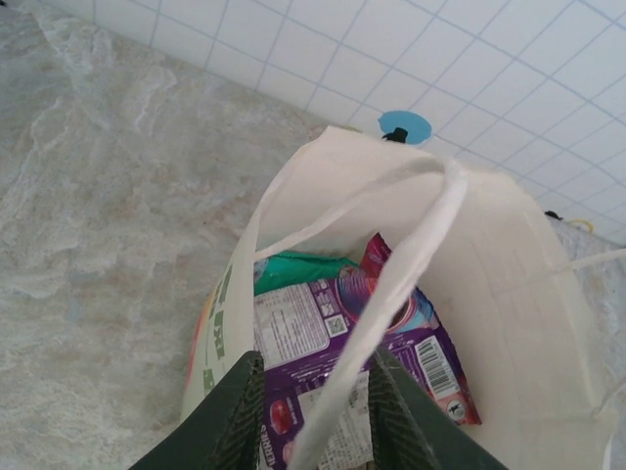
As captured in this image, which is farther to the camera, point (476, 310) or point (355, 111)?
point (355, 111)

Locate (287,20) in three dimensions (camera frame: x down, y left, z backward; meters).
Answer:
(-0.268, 0.031, -0.471)

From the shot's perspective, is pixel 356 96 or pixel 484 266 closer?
pixel 484 266

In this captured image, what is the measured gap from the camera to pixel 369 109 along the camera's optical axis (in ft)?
1.900

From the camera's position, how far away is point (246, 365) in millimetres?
82

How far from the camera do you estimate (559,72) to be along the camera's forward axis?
19.77 inches

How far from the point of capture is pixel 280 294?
268 millimetres

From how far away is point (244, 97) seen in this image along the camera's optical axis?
525 millimetres

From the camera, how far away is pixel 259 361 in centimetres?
8.8

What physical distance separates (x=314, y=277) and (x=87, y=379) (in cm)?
20.5

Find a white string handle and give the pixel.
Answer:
(391, 284)

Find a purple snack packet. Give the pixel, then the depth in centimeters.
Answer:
[324, 339], 24.4 centimeters

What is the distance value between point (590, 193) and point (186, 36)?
28.73 inches

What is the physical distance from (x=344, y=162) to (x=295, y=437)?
0.164 meters

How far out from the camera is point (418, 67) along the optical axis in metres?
0.512

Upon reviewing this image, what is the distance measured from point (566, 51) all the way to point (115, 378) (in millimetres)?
619

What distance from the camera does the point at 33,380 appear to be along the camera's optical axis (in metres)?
0.296

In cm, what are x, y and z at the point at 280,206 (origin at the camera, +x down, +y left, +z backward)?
(-1.8, 1.9, -23.0)

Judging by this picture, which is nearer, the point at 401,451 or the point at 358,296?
the point at 401,451
